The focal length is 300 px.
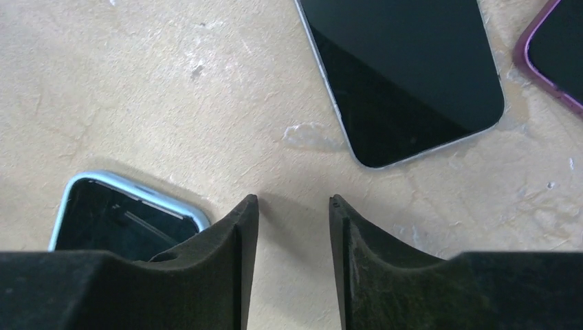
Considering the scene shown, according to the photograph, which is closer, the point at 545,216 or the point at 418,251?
the point at 418,251

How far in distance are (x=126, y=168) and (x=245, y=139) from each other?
0.066 m

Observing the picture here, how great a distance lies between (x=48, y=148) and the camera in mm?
156

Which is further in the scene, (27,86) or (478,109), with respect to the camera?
(27,86)

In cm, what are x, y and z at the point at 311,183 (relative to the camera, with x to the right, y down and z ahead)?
(0.7, 0.7, 15.2)

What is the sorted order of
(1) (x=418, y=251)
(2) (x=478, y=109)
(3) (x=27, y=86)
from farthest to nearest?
(3) (x=27, y=86)
(2) (x=478, y=109)
(1) (x=418, y=251)

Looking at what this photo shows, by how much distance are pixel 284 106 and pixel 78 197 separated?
11.4cm

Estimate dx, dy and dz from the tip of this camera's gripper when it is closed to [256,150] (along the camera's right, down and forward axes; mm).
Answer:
(-19, -25, 0)

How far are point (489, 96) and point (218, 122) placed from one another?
0.124 meters

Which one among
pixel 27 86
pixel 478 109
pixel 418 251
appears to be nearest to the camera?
pixel 418 251

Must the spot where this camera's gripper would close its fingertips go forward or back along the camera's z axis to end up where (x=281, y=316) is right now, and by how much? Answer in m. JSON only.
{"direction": "forward", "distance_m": 0.019}

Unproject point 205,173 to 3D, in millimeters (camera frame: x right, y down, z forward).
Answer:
(-47, 2, 154)

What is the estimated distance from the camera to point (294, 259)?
16.1 cm

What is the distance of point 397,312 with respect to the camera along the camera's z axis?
0.059 m

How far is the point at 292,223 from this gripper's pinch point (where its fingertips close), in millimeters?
15

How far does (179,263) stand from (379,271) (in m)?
0.044

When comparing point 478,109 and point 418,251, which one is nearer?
point 418,251

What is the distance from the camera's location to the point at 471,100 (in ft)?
0.422

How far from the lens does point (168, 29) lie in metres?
0.140

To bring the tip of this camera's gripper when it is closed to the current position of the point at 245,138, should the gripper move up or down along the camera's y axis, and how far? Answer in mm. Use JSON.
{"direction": "up", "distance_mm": 31}

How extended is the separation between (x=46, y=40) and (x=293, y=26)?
12.2 centimetres

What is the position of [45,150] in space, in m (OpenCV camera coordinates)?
(-0.134, -0.011, 0.157)

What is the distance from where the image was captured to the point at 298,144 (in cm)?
14.8

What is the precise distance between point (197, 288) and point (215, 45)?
4.58 inches

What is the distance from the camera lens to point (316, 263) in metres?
0.160

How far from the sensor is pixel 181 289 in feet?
0.176

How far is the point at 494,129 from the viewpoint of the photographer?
0.141 meters
